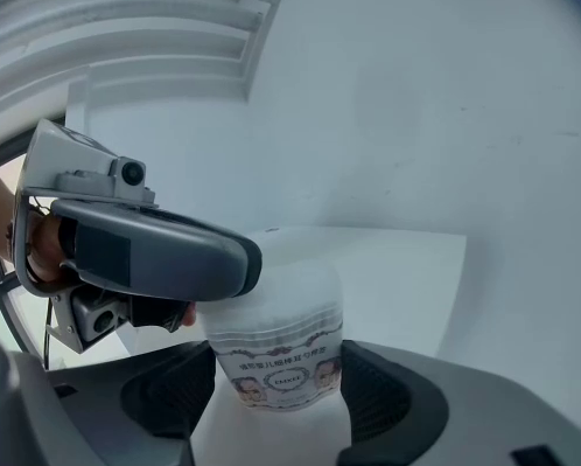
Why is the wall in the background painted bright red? The wall isn't red; it's a pale white or light grey.
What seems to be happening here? A white plastic container seems to be getting grasped or handled with gripper devices.
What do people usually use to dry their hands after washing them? A towel
how far away is the point at (159, 124) from the camera in this shot 73.1 cm
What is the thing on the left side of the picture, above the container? It's a grey gripper-like device with small cameras mounted on it, and a hand appears to be behind it.
Quick one: depth of the printed label at (279, 378)? 6.6 cm
